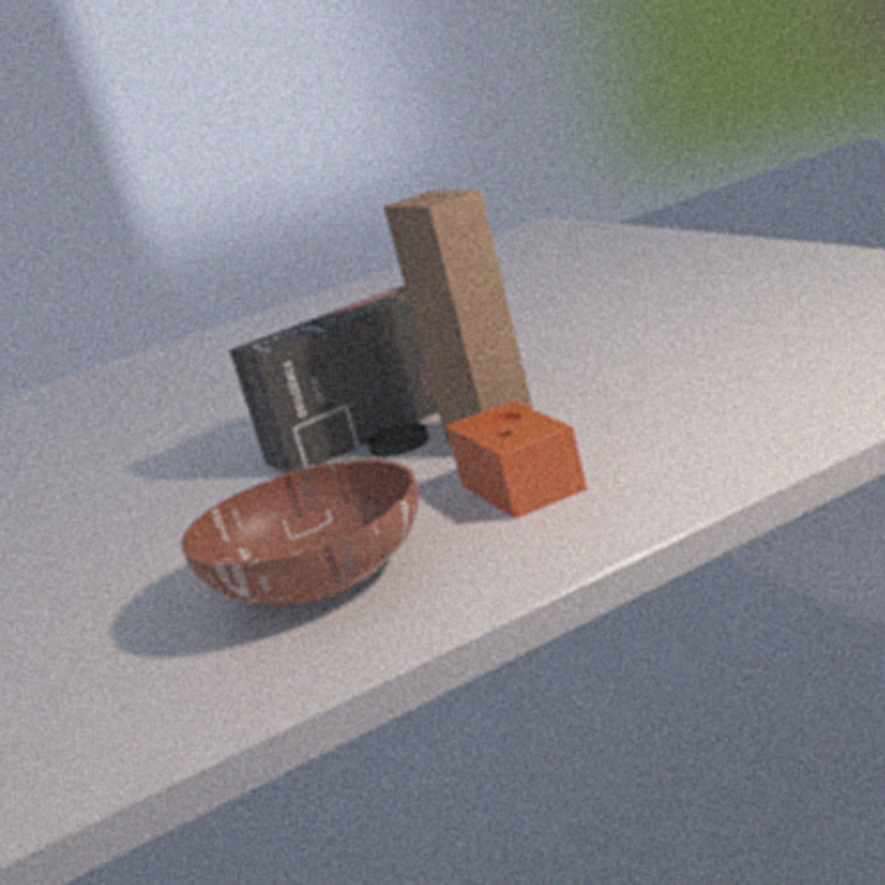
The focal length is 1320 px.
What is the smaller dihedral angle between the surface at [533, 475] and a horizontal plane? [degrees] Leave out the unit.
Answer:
90
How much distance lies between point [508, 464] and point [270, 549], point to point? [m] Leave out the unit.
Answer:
0.197
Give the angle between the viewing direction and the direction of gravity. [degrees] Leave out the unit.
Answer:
71
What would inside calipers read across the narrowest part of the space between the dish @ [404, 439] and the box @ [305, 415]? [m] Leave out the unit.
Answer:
0.009
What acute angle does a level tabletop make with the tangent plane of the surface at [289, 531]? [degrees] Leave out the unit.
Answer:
41
